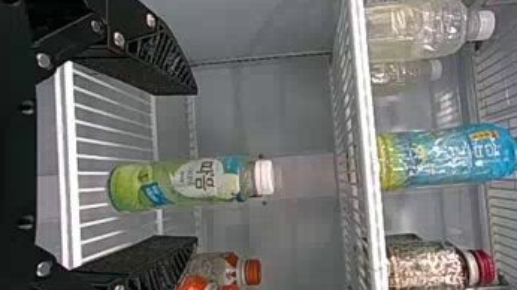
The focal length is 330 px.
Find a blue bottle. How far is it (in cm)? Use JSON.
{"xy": [474, 153], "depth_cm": 33.7}
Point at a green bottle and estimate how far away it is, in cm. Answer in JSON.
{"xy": [205, 181], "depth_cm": 34.8}
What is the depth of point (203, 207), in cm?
65.2
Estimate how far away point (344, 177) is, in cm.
55.4
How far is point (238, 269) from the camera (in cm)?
47.8
